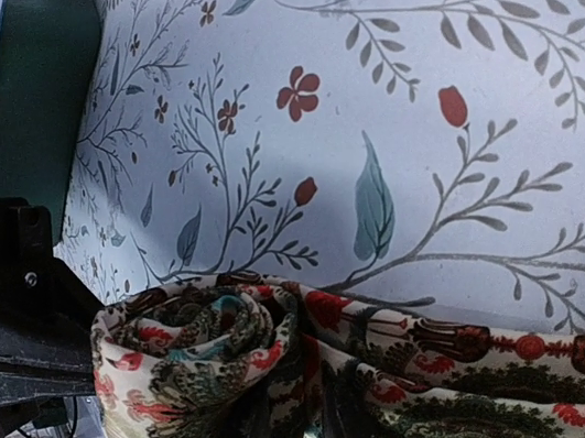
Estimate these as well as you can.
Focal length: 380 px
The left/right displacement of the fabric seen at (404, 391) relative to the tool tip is 2.6 centimeters to the right.
